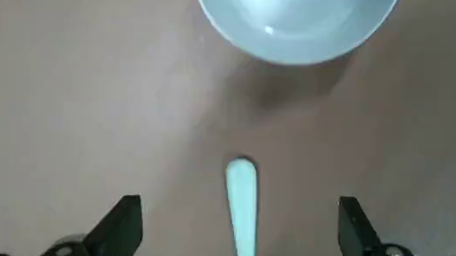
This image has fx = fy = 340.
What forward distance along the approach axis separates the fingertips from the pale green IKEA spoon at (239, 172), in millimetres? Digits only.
95
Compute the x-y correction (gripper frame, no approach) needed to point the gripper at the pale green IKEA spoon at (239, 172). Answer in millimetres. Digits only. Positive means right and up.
-9, -22
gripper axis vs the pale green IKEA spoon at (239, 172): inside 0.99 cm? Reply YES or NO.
NO
